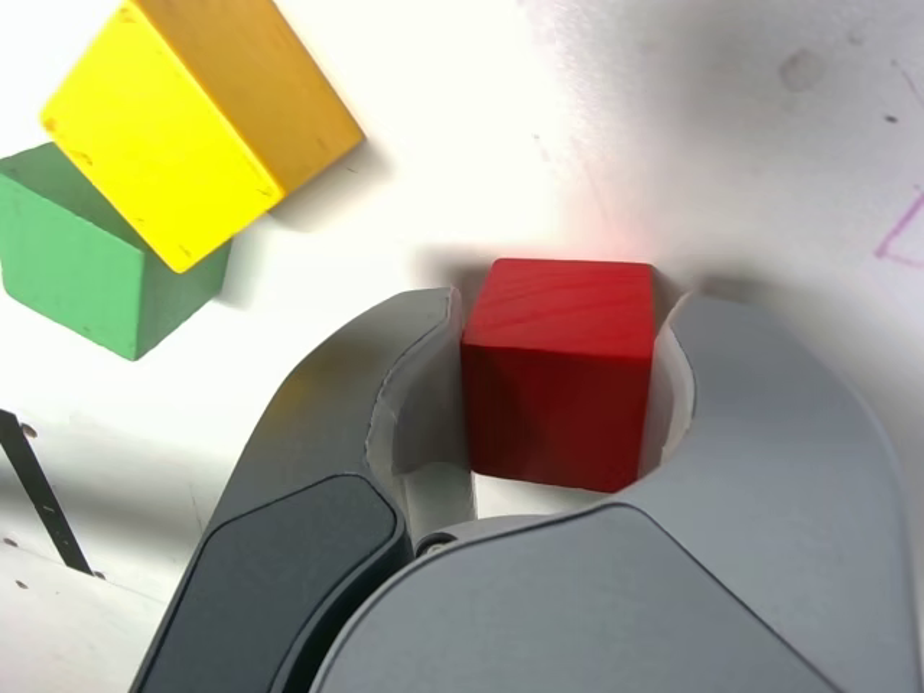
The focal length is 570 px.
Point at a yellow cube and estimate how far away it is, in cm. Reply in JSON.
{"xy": [197, 111], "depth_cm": 10.6}
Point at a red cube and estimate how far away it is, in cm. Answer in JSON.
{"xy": [559, 331], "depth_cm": 11.8}
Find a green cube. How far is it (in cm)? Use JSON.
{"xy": [78, 266], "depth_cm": 13.6}
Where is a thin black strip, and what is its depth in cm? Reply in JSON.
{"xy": [72, 556], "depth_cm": 34.7}
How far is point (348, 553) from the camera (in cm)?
6.7
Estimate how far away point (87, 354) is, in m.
0.22
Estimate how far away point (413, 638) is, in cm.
5.5
